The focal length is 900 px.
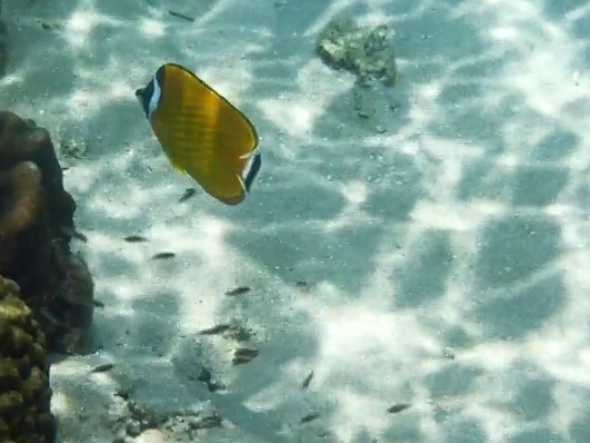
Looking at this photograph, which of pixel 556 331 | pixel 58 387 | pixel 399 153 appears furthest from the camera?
pixel 399 153

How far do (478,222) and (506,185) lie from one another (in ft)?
1.54

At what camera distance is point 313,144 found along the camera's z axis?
22.7 ft

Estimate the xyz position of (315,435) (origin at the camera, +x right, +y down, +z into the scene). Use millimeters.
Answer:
(112, 1213, 5066)

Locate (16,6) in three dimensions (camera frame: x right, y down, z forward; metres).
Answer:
(-2.32, -1.78, 7.43)

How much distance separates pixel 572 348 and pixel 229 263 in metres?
2.29

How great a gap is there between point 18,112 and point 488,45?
4.01m

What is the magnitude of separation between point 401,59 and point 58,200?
351 centimetres

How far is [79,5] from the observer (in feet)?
24.9

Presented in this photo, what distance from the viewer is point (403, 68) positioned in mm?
7715

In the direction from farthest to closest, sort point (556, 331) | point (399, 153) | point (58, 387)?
point (399, 153)
point (556, 331)
point (58, 387)

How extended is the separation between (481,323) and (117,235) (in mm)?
2492

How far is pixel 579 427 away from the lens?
5377mm

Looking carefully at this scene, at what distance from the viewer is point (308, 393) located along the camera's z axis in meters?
5.31

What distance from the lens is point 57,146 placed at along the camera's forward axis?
21.4ft

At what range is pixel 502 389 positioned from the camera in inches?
217

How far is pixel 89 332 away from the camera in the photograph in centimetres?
534

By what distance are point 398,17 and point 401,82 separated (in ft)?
2.78

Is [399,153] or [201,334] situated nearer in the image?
[201,334]

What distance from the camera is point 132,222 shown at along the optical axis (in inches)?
242

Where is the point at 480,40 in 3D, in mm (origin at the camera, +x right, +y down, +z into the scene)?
(1620, -1577, 7929)

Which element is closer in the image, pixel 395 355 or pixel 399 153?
pixel 395 355

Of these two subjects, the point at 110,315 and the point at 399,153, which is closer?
the point at 110,315
